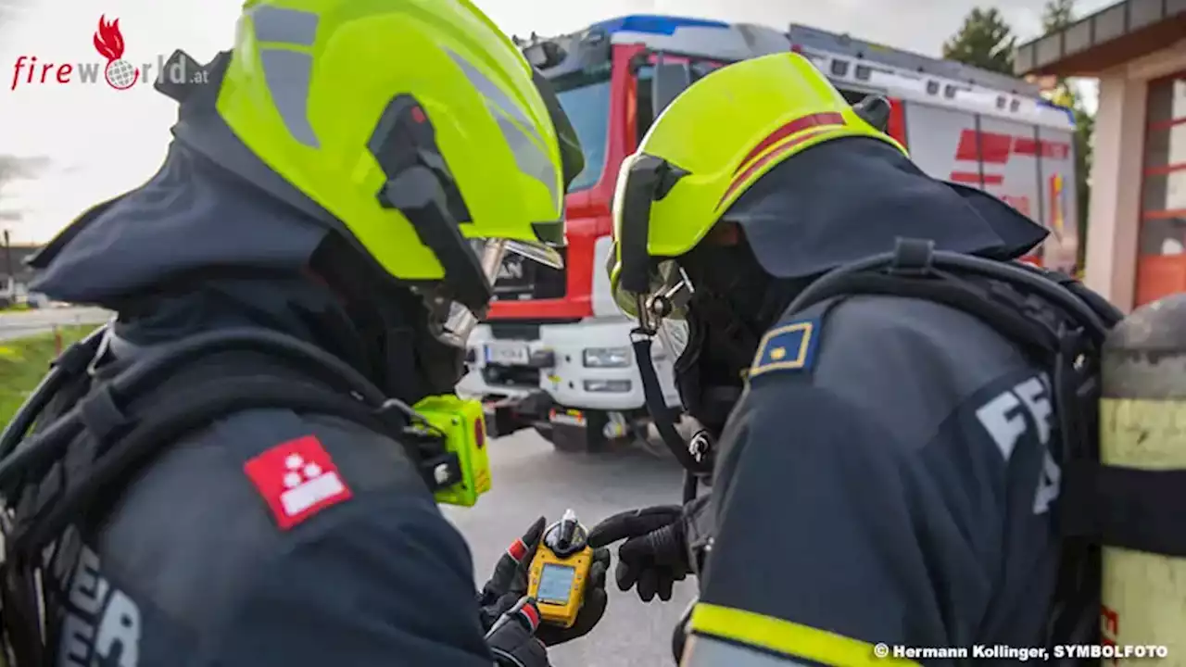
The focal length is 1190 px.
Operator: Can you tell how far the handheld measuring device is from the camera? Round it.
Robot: 134 cm
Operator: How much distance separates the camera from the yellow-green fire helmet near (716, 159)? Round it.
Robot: 117 cm
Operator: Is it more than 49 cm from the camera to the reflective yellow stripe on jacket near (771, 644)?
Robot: Yep
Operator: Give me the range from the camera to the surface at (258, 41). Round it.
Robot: 97 cm
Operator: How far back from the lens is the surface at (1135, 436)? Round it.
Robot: 86 cm
